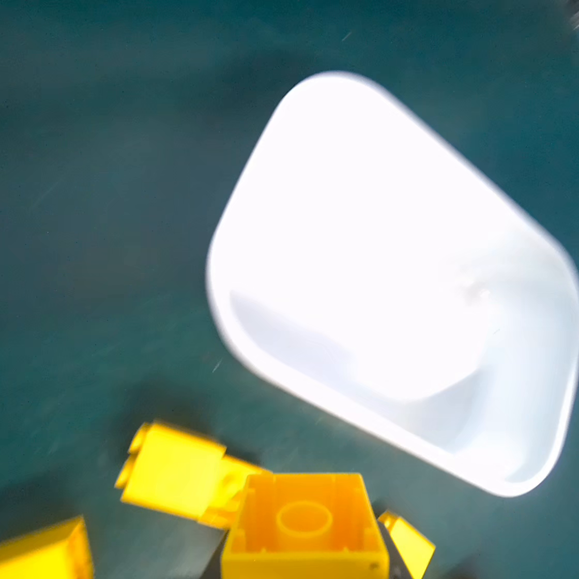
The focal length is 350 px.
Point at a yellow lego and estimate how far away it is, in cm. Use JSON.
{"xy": [304, 561], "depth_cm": 6.6}
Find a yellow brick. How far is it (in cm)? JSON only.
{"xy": [414, 548], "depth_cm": 23.4}
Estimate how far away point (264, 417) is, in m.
0.22
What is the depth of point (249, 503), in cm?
8.2
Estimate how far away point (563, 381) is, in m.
0.23
